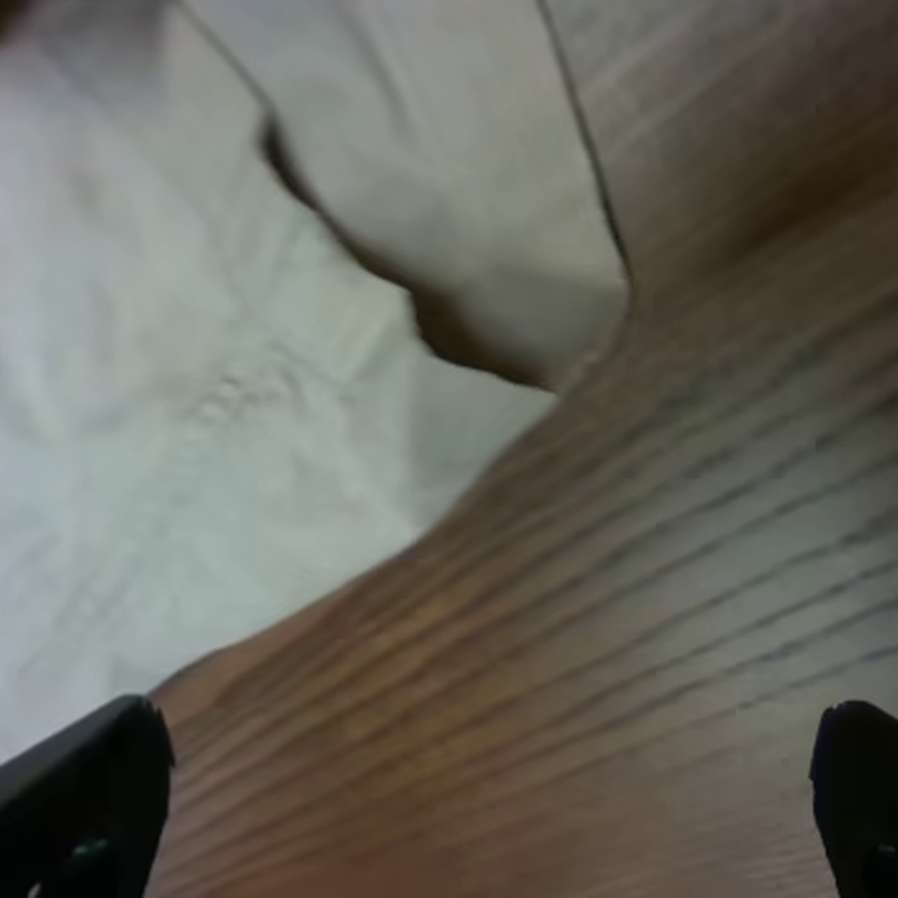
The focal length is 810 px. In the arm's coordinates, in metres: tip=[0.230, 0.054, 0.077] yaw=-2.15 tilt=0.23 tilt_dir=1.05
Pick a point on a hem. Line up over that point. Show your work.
Hem: at (450, 228)
Going straight down, the gripper lands at: (584, 442)
Error right in the image ~ -0.028 m
Error up in the image ~ 0.043 m
Image right, in the arm's axes = (cos(yaw), sin(yaw)) = (cos(-2.15), sin(-2.15)) = (-0.547, -0.837)
Image up, in the arm's axes = (-sin(yaw), cos(yaw)) = (0.837, -0.547)
Move = error right * image right + error up * image up = -0.028 * (-0.547, -0.837) + 0.043 * (0.837, -0.547) = (0.051, 0.000) m
New position = tip + move = (0.230, 0.054) + (0.051, 0.000) = (0.281, 0.054) m
Length of the move = sqrt(0.051**2 + 0.000**2) = 0.051 m
Lined up before the move (within 0.02 m)? 0.051 >= 0.02, so no
